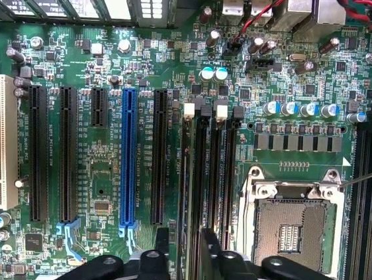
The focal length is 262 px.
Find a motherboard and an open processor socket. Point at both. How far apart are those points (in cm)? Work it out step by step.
Motherboard: at (107, 66), depth ≈ 17.6 cm
Open processor socket: at (291, 229), depth ≈ 18.6 cm
Gap in the image plane ≈ 17.3 cm
Depth gap = 18.6 − 17.6 = 1.0 cm
Total distance = √(gap in the image plane² + depth gap²) = √(17.3² + 1.0²) = 17.3 cm
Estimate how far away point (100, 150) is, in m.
0.180
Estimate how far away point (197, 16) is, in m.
0.175
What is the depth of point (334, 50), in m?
0.178
